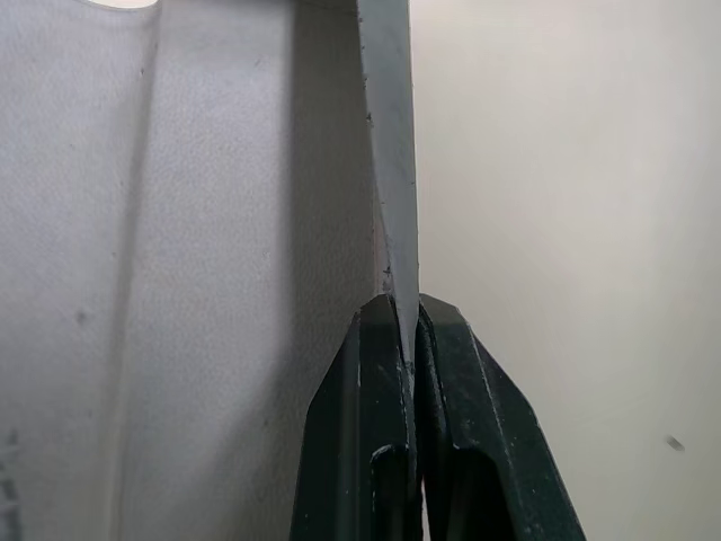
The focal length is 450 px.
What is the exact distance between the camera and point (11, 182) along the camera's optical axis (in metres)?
0.117

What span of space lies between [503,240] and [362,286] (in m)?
0.041

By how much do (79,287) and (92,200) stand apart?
2.4 centimetres

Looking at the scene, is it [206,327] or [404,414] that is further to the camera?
[206,327]

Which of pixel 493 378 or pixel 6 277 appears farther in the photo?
pixel 6 277

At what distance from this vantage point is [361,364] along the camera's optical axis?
6.8 centimetres

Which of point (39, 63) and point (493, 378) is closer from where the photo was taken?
point (493, 378)

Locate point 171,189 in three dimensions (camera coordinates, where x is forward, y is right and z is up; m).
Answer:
(0.118, -0.051, 0.023)

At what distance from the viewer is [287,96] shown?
0.414 feet

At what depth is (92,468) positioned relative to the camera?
98mm

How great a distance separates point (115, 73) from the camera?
12.5 centimetres

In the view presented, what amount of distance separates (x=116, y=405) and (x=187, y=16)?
0.111 metres

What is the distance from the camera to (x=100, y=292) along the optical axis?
11.1cm

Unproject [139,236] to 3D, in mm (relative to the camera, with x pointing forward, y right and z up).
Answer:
(114, -58, 10)

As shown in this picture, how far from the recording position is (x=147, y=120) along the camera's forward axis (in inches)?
4.81

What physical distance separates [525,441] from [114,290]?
0.331 ft

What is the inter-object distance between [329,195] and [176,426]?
68 mm

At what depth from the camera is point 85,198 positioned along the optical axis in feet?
0.382

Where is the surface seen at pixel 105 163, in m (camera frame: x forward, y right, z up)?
(0.119, -0.069, 0.030)

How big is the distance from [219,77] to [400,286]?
0.294ft

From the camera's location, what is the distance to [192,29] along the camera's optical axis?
0.129 metres
